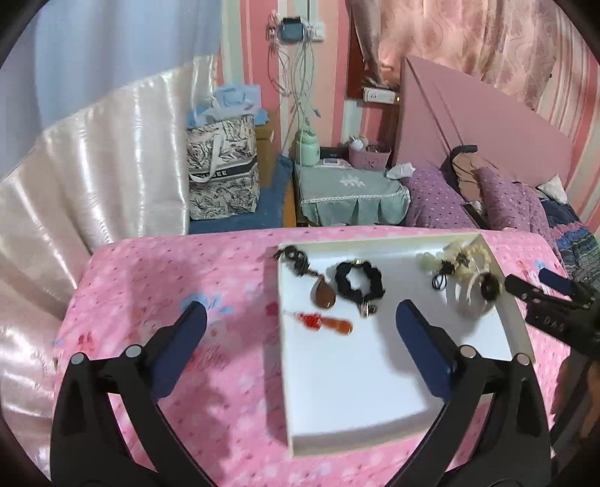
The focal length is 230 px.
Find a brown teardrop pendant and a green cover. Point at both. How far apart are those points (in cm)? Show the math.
Brown teardrop pendant: pixel (323, 295), depth ≈ 26.4 cm
Green cover: pixel (348, 195), depth ≈ 89.1 cm
Offset in the image plane ≈ 29.2 cm
Depth offset = 89.1 − 26.4 = 62.7 cm
Distance = √(offset in the image plane² + depth offset²) = √(29.2² + 62.7²) = 69.2 cm
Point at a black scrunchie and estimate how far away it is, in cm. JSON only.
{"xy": [359, 281], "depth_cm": 28.3}
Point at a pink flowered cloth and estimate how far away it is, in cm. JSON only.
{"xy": [168, 299], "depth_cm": 25.3}
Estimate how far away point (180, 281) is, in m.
0.27
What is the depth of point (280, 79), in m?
0.82
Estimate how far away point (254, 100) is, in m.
0.84
